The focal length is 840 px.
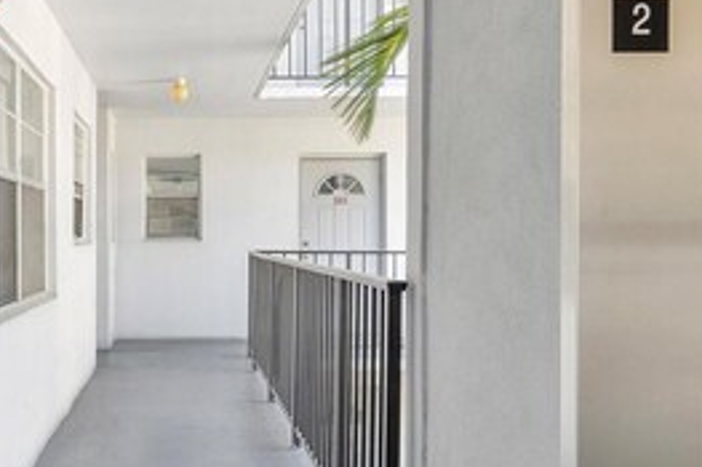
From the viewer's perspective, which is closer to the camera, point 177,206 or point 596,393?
point 596,393

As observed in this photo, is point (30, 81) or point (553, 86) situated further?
point (30, 81)

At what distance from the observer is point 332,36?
8378 mm

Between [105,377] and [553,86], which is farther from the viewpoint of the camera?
[105,377]

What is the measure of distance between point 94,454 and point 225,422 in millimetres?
1026

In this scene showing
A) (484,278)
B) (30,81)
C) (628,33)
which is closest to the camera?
(628,33)

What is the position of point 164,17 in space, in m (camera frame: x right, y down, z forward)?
(-1.11, -1.28, 4.86)

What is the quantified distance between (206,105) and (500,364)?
6674mm

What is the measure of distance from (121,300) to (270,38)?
428 cm

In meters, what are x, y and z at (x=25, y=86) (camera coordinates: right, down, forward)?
(-1.66, -0.75, 4.04)

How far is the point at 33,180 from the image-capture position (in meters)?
4.26

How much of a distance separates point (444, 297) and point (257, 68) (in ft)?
15.1

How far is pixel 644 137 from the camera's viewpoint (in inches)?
58.9

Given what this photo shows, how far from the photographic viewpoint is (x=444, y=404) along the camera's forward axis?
7.24 ft

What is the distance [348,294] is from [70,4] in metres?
2.51

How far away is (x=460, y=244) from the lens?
6.82 feet

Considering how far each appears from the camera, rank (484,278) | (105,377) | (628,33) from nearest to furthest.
(628,33) → (484,278) → (105,377)

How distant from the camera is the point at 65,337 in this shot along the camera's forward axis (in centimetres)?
507

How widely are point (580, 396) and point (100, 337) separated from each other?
7083 mm

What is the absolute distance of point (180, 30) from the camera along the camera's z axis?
204 inches

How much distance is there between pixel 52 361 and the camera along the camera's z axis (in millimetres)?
4514

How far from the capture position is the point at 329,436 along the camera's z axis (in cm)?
344

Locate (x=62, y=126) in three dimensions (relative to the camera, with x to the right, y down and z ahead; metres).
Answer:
(-1.84, -0.68, 5.11)
